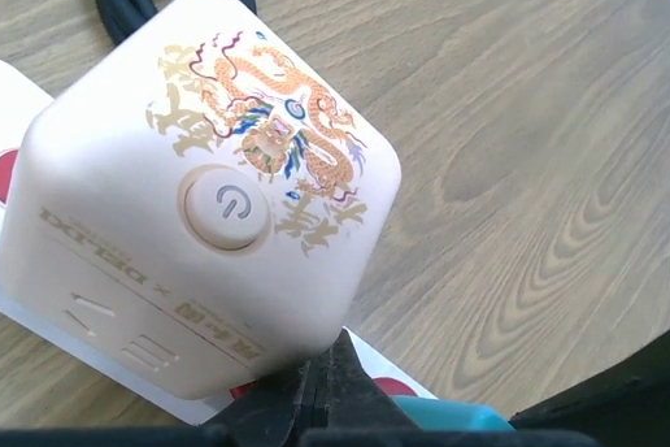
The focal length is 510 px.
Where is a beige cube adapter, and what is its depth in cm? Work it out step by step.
Position in the image: (198, 183)
Endpoints: (65, 92), (332, 341)
Apparent span = √((332 − 65)² + (341 − 92)²) = 365 px
Physical span ≈ 5.6 cm
Distance = focal length × physical span ÷ apparent span = 510 × 5.6 ÷ 365 = 7.8 cm
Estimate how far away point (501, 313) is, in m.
0.248
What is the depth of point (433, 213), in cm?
23.2
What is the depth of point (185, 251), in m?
0.076
